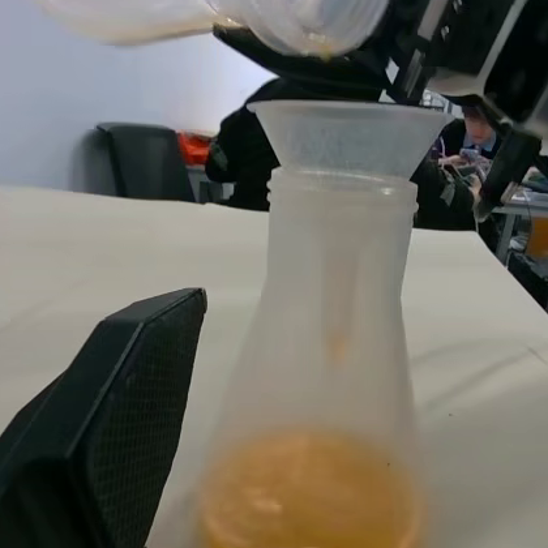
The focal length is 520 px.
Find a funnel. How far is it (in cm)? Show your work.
Location: (365, 138)
Opposite edges: (265, 132), (431, 143)
Size in pixels = √((431 − 265)² + (143 − 132)²) = 166 px
Actual size ≈ 4.6 cm
Depth = focal length × actual size / size in pixels = 520 × 4.6 / 166 = 14.4 cm
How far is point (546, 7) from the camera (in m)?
0.173
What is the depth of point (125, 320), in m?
0.075
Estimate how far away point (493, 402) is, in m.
0.327
